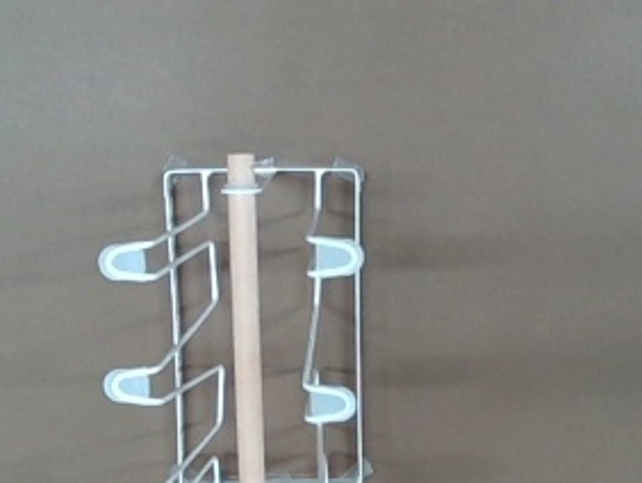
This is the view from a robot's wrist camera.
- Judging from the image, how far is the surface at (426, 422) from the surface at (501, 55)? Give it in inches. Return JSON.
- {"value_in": 10.3}
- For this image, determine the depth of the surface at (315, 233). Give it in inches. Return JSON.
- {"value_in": 24.2}
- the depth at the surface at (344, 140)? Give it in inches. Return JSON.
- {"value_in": 24.0}
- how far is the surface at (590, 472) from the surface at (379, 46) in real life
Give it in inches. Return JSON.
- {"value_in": 13.5}
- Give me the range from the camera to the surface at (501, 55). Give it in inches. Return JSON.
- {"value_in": 23.7}
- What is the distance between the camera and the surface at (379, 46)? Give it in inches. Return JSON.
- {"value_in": 23.7}
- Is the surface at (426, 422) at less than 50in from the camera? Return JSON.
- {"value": true}
